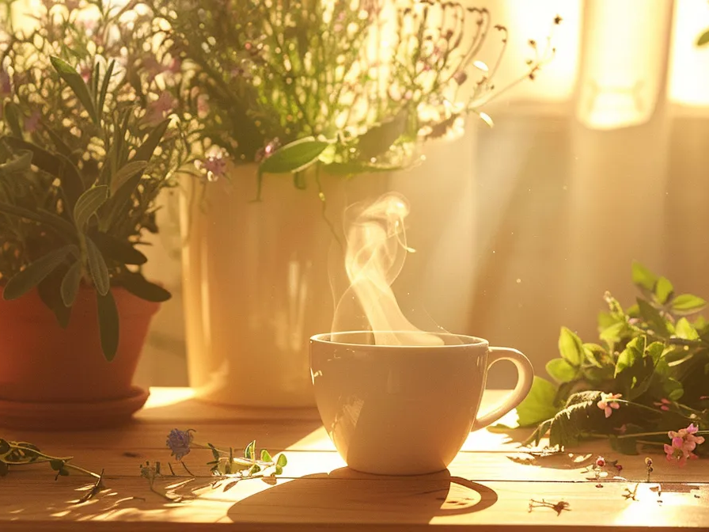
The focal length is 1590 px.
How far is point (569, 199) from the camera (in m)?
1.34
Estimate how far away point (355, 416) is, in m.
0.90
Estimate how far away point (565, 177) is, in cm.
133.9
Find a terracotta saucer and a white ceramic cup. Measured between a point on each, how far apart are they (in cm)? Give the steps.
Terracotta saucer: at (56, 412), depth ≈ 103.1 cm
White ceramic cup: at (404, 396), depth ≈ 88.5 cm
Gap in the image plane ≈ 22.8 cm
Depth gap = 103.1 - 88.5 = 14.6 cm
Straight-line distance = √(gap in the image plane² + depth gap²) = √(22.8² + 14.6²) = 27.1 cm
